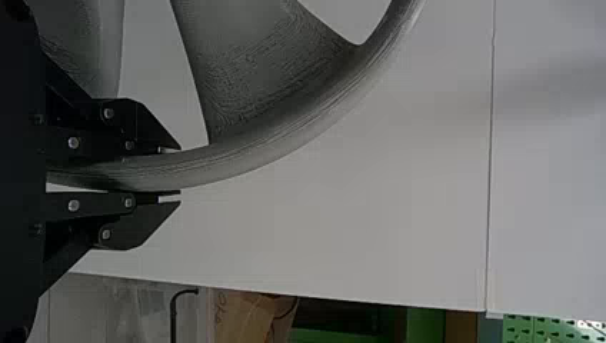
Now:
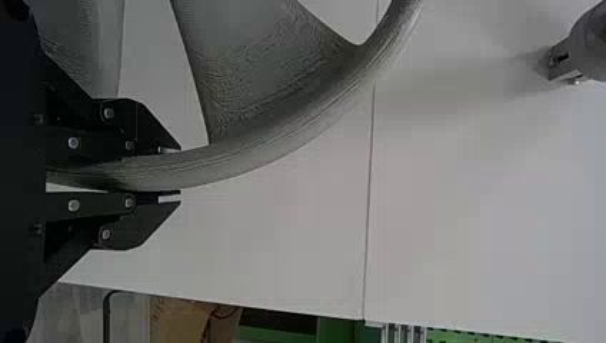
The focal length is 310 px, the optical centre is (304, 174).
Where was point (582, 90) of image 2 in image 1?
out of view
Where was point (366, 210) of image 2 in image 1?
[486, 208]
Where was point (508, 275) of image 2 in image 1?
out of view
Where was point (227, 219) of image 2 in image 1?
[346, 218]
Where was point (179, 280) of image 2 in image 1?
[296, 278]
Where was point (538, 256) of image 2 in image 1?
out of view
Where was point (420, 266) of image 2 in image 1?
[542, 261]
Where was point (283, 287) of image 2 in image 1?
[403, 283]
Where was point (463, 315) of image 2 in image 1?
[588, 308]
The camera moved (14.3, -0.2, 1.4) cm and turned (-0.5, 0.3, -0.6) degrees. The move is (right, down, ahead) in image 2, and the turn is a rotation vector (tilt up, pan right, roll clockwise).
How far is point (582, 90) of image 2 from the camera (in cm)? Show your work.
Match in image 1: out of view, so can't triangulate
Estimated depth ≈ 31.8 cm
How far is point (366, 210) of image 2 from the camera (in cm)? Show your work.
Match in image 1: (486, 208)
Lens distortion: small
With the camera's turn undone = (486, 208) rotated by (0.5, -0.3, 0.6) degrees = (483, 207)
Parallax in x = 483 - 366 = 117 px
Pixels from centre = 483 - 304 = 179 px
Depth = (focal length * move right - pixels from centre * move ahead) / parallax = (310 * 14.3 - 179 * 1.4) / 117 = (4433 - 250.6) / 117 = 4182.4 / 117 = 35.7 cm
